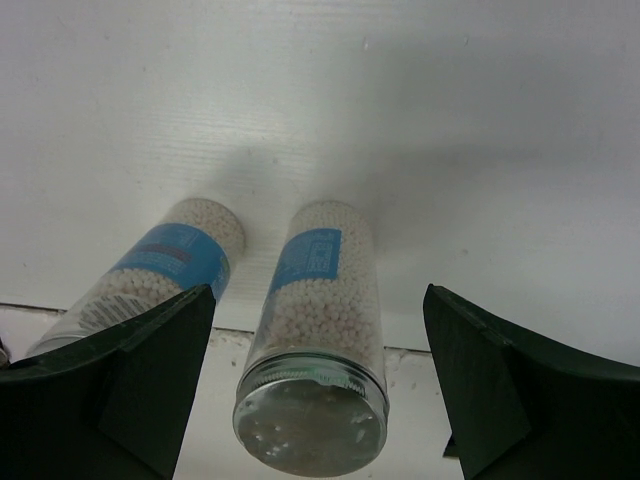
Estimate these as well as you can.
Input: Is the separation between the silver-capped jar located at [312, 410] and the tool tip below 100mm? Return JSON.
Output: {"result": true}
